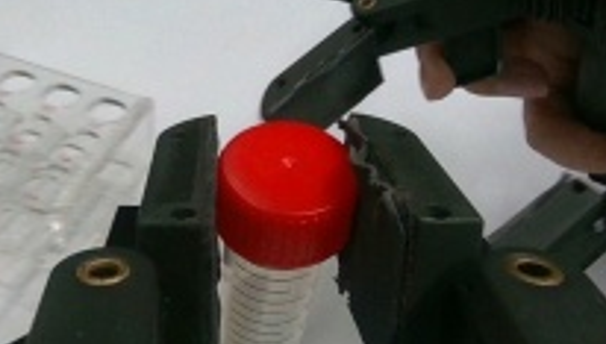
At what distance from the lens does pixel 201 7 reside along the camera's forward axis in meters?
0.489

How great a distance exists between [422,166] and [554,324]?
30mm

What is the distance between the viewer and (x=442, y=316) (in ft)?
0.258

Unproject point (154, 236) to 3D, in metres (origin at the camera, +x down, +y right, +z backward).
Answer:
(0.008, -0.018, -0.075)

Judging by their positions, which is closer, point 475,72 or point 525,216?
point 525,216

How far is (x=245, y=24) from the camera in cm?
47.9

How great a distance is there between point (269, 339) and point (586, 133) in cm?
15.5

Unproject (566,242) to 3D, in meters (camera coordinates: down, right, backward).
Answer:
(0.015, 0.056, -0.147)

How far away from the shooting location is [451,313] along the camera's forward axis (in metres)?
0.079

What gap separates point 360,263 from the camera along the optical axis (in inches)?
3.55

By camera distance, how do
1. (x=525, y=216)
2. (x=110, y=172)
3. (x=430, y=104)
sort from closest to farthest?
1. (x=525, y=216)
2. (x=110, y=172)
3. (x=430, y=104)

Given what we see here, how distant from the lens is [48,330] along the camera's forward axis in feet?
0.195

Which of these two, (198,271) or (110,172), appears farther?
(110,172)

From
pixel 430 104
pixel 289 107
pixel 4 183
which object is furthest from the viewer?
pixel 430 104

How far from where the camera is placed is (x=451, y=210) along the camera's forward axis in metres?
0.076

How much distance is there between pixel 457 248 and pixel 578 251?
0.291 ft

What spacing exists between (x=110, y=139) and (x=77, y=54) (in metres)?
0.188

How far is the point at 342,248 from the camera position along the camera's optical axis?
9.5cm

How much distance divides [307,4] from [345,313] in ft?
0.947

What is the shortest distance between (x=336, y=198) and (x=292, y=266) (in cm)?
1.1

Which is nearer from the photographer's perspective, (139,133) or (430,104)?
(139,133)

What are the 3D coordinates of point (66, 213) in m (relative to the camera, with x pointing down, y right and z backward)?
(0.016, -0.091, -0.235)

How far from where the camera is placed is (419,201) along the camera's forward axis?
0.253 feet
